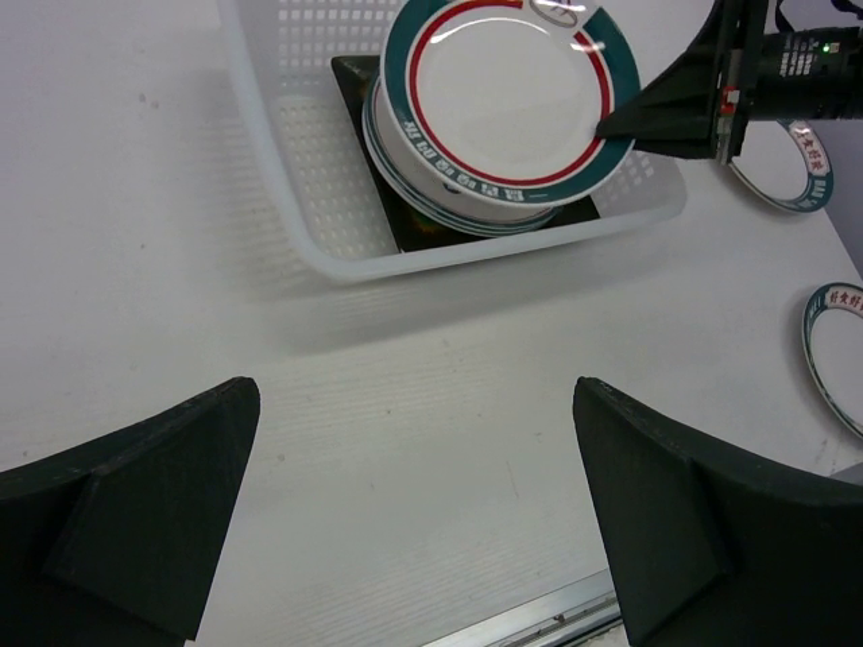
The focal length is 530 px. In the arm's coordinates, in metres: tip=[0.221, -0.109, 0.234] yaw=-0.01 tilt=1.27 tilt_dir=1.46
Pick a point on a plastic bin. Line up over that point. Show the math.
Plastic bin: at (283, 41)
Where the gripper would land: (317, 476)
Offset right in the picture: about -0.060 m
Offset up in the picture: about 0.336 m
Picture right, in the arm's axes = (cos(yaw), sin(yaw)) = (cos(-0.01), sin(-0.01)) = (1.000, -0.010)
Picture up, in the arm's axes = (-sin(yaw), cos(yaw)) = (0.010, 1.000)
Move = offset right * picture right + offset up * picture up = -0.060 * (1.000, -0.010) + 0.336 * (0.010, 1.000) = (-0.057, 0.337) m
Goal = tip + move = (0.221, -0.109) + (-0.057, 0.337) = (0.164, 0.228) m
Length of the move = sqrt((-0.057)^2 + 0.337^2) = 0.342 m
Already lined up (within 0.02 m)? 0.342 >= 0.02, so no
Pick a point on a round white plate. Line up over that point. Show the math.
Round white plate: at (502, 86)
Where the gripper would land: (317, 476)
Offset right in the picture: about 0.101 m
Offset up in the picture: about 0.274 m
Picture right, in the arm's axes = (cos(yaw), sin(yaw)) = (cos(-0.01), sin(-0.01)) = (1.000, -0.010)
Picture up, in the arm's axes = (-sin(yaw), cos(yaw)) = (0.010, 1.000)
Move = offset right * picture right + offset up * picture up = 0.101 * (1.000, -0.010) + 0.274 * (0.010, 1.000) = (0.104, 0.273) m
Goal = tip + move = (0.221, -0.109) + (0.104, 0.273) = (0.325, 0.164) m
Length of the move = sqrt(0.104^2 + 0.273^2) = 0.292 m
Already lined up (within 0.02 m)? 0.292 >= 0.02, so no
